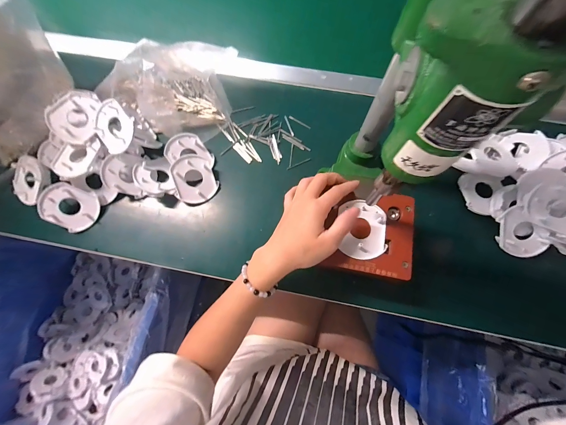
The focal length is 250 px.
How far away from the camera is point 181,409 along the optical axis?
251 millimetres

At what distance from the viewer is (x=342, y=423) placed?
0.31m

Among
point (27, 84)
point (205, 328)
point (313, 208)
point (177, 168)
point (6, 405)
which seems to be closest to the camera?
point (313, 208)

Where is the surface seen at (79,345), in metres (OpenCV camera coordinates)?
(-0.572, 0.374, 0.693)

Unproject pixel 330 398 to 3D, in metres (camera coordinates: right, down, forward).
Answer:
(0.068, 0.264, 0.350)

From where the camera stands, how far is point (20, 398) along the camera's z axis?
0.66 metres

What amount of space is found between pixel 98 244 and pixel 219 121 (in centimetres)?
26.4

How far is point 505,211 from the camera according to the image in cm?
32.8

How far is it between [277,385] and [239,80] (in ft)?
1.53

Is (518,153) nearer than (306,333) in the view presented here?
Yes

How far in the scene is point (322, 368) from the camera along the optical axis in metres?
0.39

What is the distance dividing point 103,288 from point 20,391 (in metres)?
0.33

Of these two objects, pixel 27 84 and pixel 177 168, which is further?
pixel 27 84

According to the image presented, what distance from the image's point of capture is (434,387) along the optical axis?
1.847 ft

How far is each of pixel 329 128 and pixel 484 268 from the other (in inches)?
12.76

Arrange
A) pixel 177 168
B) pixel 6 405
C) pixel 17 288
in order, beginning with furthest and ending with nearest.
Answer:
pixel 6 405
pixel 17 288
pixel 177 168

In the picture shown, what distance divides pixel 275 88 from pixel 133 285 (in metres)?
0.67

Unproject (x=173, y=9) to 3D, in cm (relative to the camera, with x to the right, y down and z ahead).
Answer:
(-67.7, -125.1, 152.0)

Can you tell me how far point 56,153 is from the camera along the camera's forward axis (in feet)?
1.20

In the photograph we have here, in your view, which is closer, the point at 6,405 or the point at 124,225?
the point at 124,225

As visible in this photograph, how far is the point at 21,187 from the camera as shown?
0.37m

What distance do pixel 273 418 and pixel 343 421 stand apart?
0.293 feet

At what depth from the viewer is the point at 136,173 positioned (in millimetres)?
352
